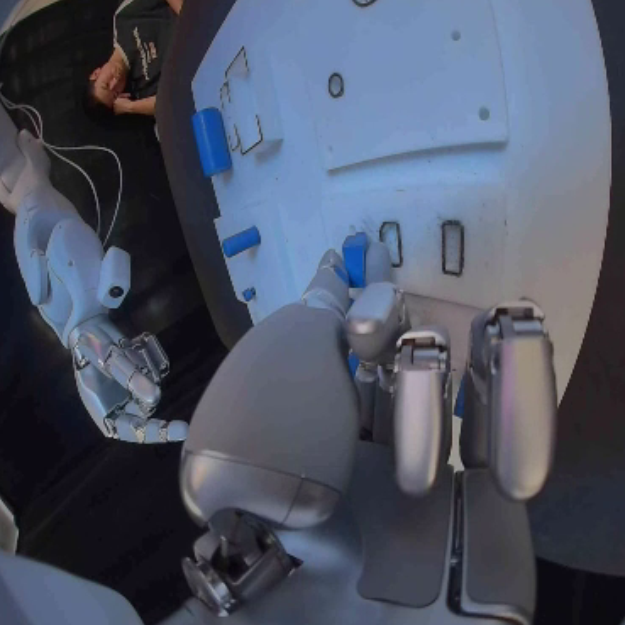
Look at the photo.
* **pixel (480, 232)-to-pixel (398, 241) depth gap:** 0.03 meters.
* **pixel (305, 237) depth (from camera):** 0.19 meters.
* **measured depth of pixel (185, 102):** 0.28 meters.
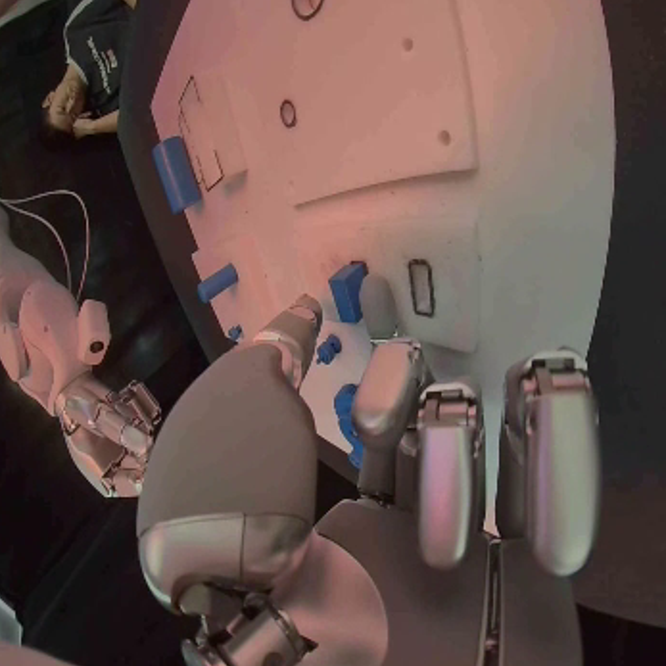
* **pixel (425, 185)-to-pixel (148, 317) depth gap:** 0.93 meters.
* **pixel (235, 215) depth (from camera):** 0.22 meters.
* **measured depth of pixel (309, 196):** 0.14 meters.
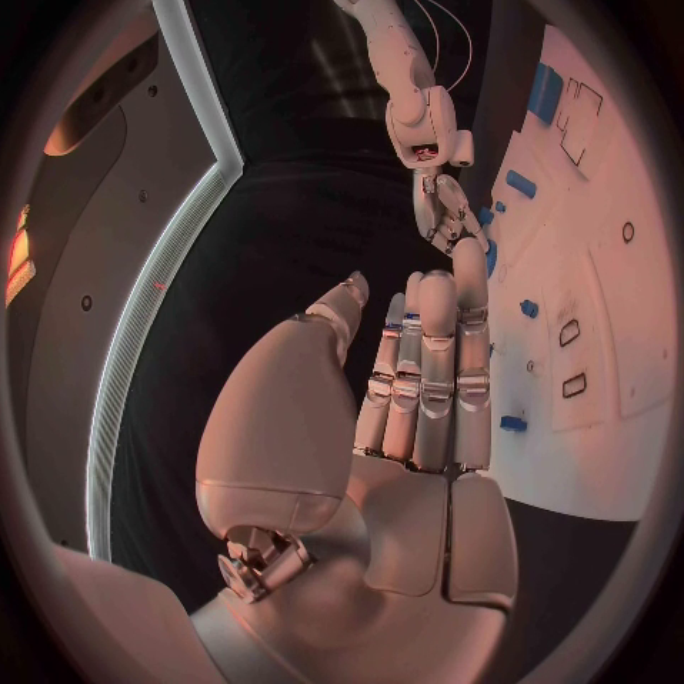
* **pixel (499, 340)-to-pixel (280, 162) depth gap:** 0.94 meters.
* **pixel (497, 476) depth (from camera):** 0.15 meters.
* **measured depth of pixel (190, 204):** 0.98 meters.
